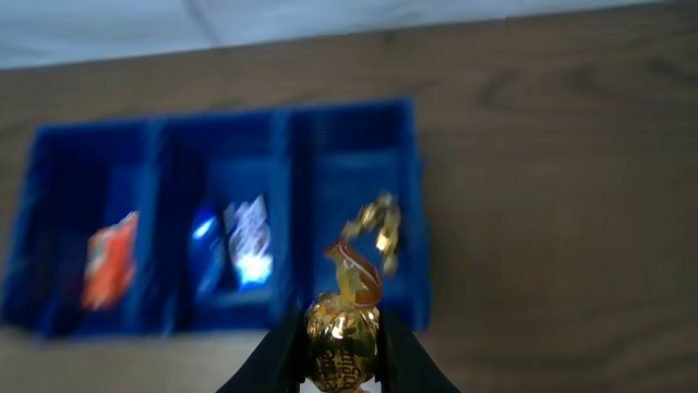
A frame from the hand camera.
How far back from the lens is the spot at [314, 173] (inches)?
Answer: 13.2 inches
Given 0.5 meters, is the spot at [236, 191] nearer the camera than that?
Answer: Yes
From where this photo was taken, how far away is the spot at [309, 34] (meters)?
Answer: 0.380 meters
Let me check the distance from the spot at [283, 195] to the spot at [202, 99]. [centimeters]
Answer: 19.1 centimeters
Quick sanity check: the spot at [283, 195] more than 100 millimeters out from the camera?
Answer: Yes
